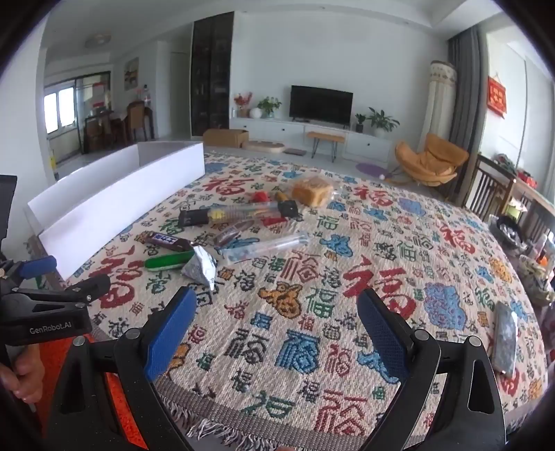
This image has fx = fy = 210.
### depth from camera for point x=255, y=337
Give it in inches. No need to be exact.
9 in

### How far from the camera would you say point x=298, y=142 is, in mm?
2736 mm

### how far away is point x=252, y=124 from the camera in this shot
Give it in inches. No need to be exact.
113 in

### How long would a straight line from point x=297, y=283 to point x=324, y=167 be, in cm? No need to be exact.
223 cm

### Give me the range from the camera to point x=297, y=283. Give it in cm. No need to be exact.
29 cm

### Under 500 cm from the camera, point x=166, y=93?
yep

